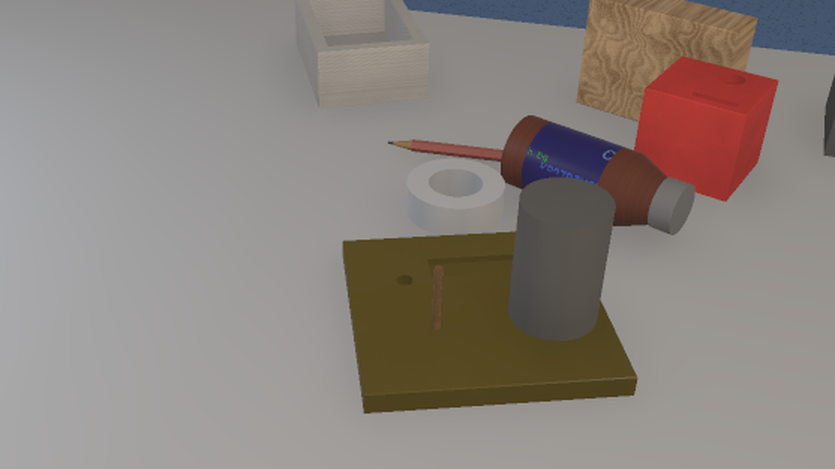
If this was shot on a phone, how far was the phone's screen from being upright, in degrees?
34

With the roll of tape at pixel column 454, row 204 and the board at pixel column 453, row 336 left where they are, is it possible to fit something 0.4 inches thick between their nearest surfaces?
yep

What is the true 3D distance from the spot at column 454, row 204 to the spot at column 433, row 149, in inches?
3.6

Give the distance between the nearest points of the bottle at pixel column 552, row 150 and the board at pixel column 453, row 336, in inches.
0.9

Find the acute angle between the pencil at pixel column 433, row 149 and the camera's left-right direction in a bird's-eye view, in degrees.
11

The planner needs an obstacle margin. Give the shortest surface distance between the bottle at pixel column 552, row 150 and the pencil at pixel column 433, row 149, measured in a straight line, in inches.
0.3

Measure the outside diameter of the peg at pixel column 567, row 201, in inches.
1.7

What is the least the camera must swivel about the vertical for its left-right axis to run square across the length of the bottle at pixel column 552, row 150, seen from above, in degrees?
53

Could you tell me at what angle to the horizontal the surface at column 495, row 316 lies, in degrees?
0

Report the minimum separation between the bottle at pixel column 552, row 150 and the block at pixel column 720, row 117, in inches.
1.3

